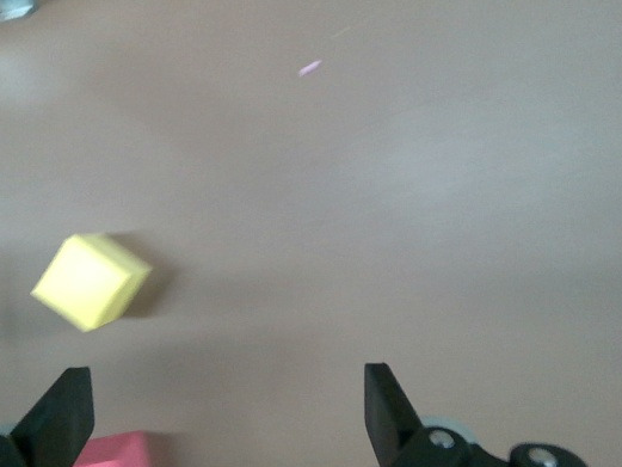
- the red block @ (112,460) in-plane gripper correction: left: 11.4 centimeters, down: 18.6 centimeters
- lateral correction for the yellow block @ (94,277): left: 13.2 centimeters
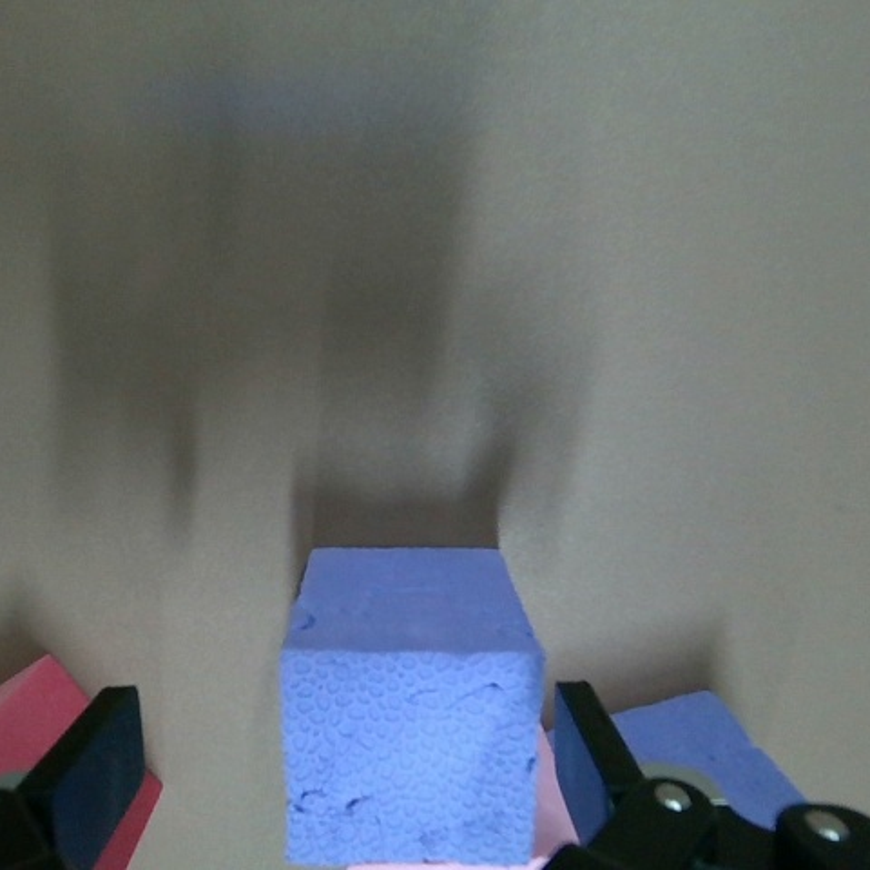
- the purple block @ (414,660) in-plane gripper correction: right: 1.5 centimeters, up: 1.0 centimeters
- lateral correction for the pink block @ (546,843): right: 5.7 centimeters
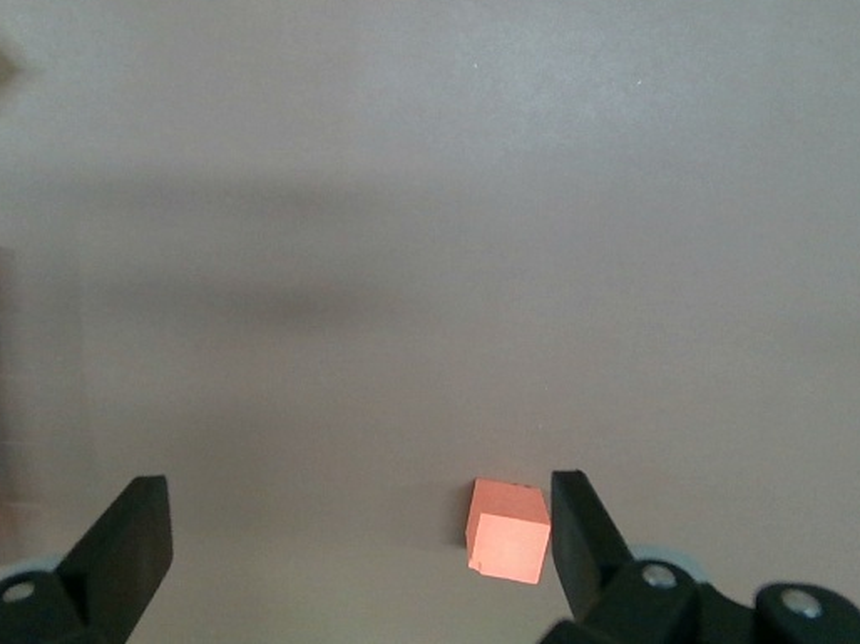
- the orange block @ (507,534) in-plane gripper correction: right: 10.2 centimeters, down: 23.3 centimeters
